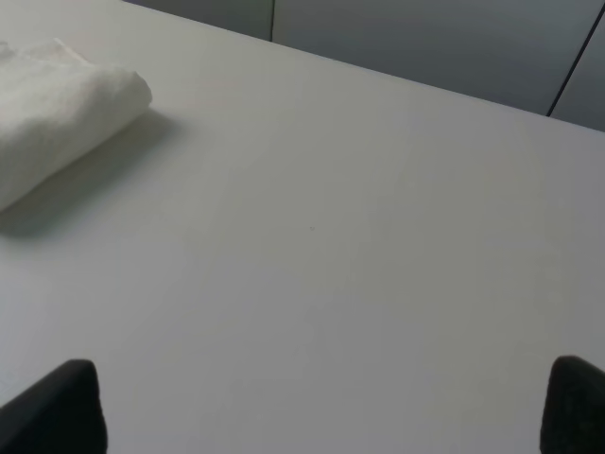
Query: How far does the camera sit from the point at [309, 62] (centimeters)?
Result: Approx. 62.9 centimeters
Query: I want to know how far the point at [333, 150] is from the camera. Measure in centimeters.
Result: Approx. 53.9 centimeters
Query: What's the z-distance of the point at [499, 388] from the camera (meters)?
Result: Approx. 0.398 meters
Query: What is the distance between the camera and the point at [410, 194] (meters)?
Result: Approx. 0.513 meters
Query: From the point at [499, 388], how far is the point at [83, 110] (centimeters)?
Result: Approx. 38.9 centimeters
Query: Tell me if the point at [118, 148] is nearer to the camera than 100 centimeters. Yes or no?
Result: Yes
